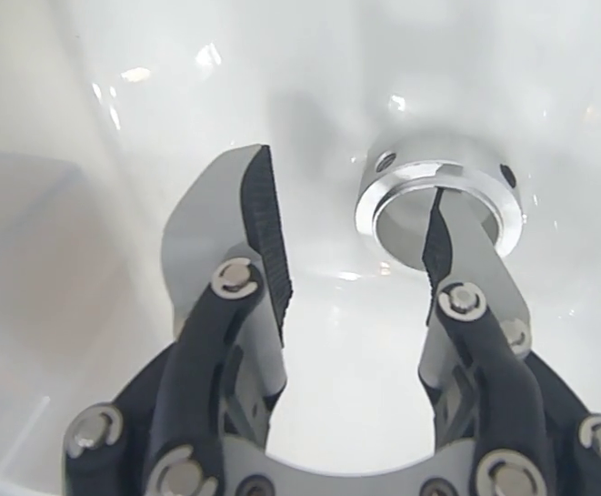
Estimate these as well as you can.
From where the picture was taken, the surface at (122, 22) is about 5 inches away.
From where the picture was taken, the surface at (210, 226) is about 4 inches away.
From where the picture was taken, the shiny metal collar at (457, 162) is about 4 inches away.
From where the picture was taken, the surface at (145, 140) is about 6 inches away.
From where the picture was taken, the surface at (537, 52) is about 4 inches away.
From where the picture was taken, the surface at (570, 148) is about 4 inches away.
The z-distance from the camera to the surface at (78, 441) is 3 inches.
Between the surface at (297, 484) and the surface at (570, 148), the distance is 4 inches.
